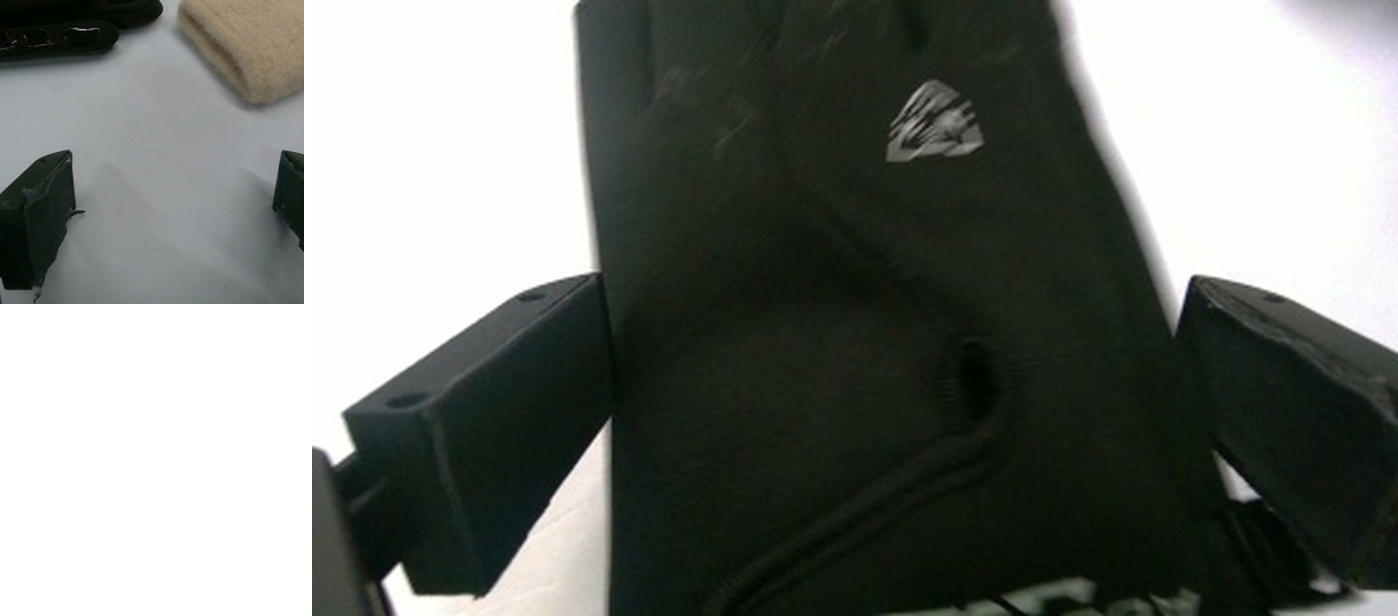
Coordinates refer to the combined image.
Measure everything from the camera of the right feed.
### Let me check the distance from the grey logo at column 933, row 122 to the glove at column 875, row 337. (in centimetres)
4.7 cm

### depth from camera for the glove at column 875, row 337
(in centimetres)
9.1 cm

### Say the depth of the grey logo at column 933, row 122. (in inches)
4.3 in

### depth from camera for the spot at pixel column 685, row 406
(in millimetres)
88 mm

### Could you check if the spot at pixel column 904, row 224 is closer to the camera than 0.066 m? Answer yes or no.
no

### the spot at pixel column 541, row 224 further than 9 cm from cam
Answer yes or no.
yes

